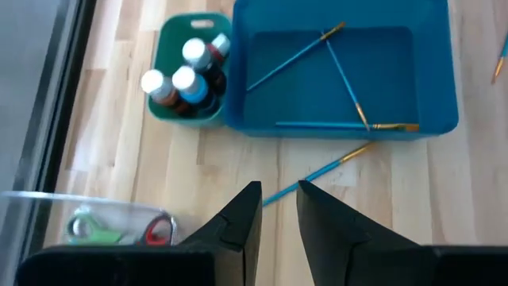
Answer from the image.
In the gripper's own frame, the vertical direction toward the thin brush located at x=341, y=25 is up.
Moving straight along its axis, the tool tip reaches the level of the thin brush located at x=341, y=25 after 311 mm.
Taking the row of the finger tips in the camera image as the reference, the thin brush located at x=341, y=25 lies above it.
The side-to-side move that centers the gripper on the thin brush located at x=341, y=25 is 112 mm right.
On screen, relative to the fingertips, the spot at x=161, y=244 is lower.
